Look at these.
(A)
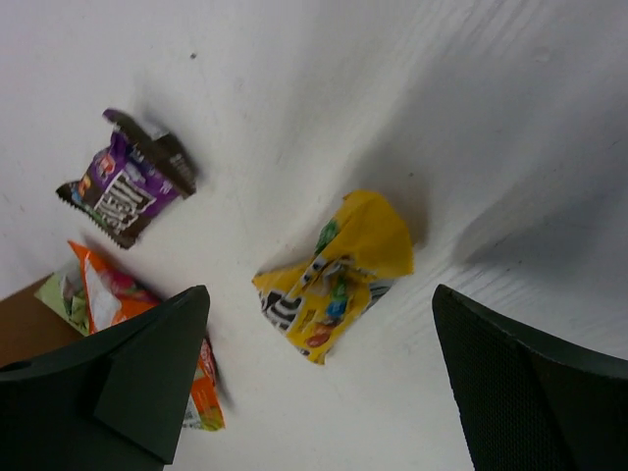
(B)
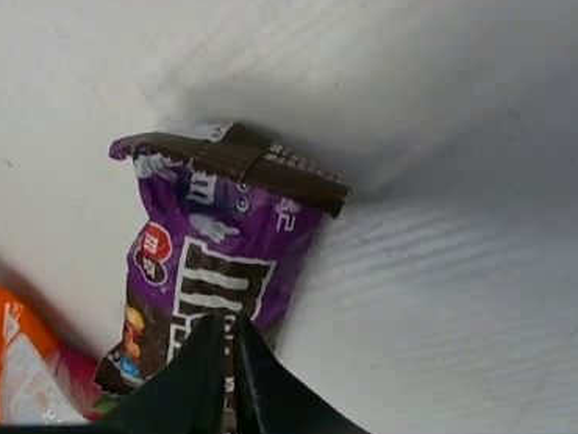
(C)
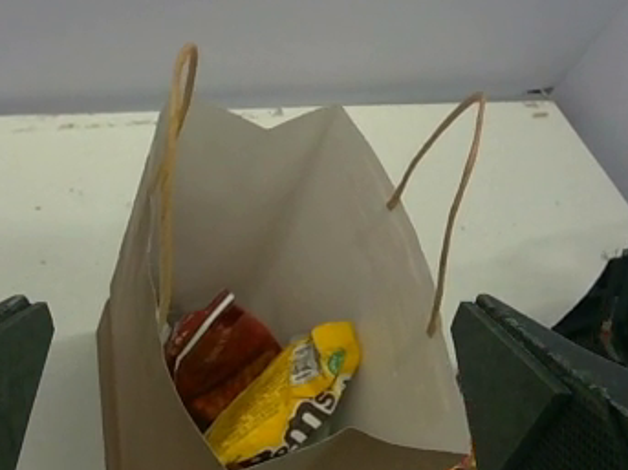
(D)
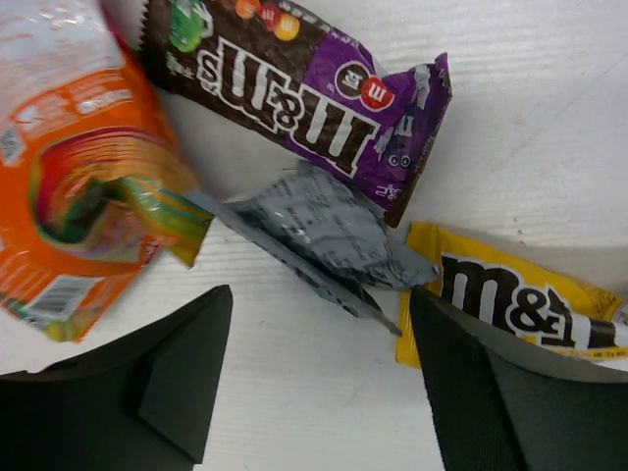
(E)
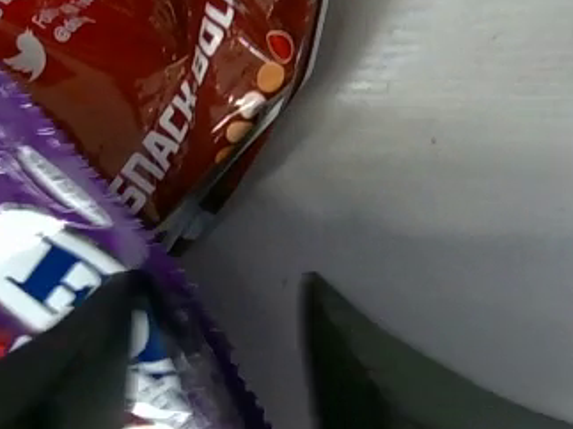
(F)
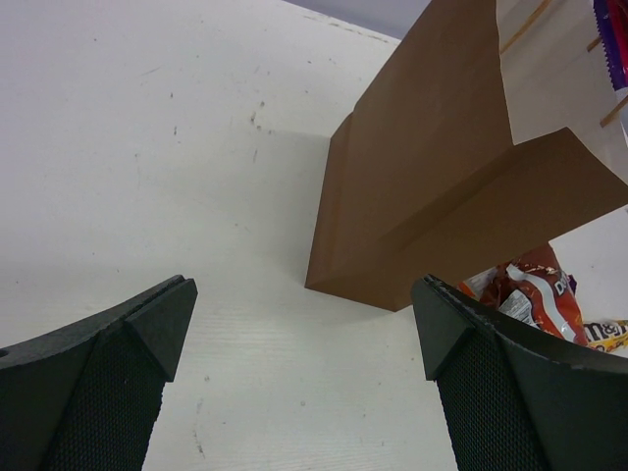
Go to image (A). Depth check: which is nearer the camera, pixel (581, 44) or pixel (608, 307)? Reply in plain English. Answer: Between pixel (581, 44) and pixel (608, 307), the one more in the foreground is pixel (581, 44).
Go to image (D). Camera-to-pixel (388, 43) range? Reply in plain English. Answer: From the lens, pixel (388, 43) is about 5.6 inches away.
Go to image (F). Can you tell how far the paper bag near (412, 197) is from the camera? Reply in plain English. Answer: The depth at the paper bag near (412, 197) is 10.2 inches.
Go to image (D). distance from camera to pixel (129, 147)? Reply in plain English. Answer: The z-distance from the camera to pixel (129, 147) is 4.9 inches.
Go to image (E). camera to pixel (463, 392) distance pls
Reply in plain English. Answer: Measured from the camera, pixel (463, 392) is 3.4 inches away.
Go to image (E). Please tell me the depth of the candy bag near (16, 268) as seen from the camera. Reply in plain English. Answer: Seen from the camera, the candy bag near (16, 268) lies at a depth of 6.0 inches.
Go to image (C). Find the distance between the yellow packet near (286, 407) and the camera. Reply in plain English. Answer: From where the picture was taken, the yellow packet near (286, 407) is about 15.2 inches away.
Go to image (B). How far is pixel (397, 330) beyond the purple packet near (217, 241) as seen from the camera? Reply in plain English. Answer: Pixel (397, 330) is farther from the camera than the purple packet near (217, 241) by 1.1 inches.
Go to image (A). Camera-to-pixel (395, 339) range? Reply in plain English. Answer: Pixel (395, 339) lies at roughly 7.7 inches from the camera.
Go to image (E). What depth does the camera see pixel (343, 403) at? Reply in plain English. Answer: The distance between the lens and pixel (343, 403) is 3.7 inches.
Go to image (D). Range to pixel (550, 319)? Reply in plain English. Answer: Measured from the camera, pixel (550, 319) is 4.9 inches away.
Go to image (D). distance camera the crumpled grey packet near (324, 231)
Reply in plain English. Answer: Seen from the camera, the crumpled grey packet near (324, 231) lies at a depth of 5.6 inches.
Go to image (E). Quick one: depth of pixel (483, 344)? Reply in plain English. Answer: Pixel (483, 344) appears at a camera distance of 5.9 inches.
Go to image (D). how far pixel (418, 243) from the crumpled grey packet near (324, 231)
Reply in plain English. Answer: Pixel (418, 243) and the crumpled grey packet near (324, 231) are 1.7 inches apart.
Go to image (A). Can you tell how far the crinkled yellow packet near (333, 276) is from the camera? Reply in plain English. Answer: The z-distance from the camera to the crinkled yellow packet near (333, 276) is 5.9 inches.
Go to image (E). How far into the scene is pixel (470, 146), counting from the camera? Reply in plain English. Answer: The z-distance from the camera to pixel (470, 146) is 5.2 inches.
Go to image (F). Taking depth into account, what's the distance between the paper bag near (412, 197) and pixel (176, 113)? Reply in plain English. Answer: From the paper bag near (412, 197) to pixel (176, 113) it is 11.9 inches.
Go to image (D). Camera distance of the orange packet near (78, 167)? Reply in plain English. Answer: From the lens, the orange packet near (78, 167) is about 4.8 inches away.
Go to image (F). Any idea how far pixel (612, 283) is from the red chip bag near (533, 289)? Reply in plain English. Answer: A straight line from pixel (612, 283) to the red chip bag near (533, 289) would be 12.1 inches long.
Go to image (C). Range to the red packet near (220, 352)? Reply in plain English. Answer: The depth of the red packet near (220, 352) is 15.5 inches.
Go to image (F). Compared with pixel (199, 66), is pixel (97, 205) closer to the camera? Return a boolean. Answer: true
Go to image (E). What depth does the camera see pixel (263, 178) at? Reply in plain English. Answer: The photo places pixel (263, 178) at a depth of 6.2 inches.
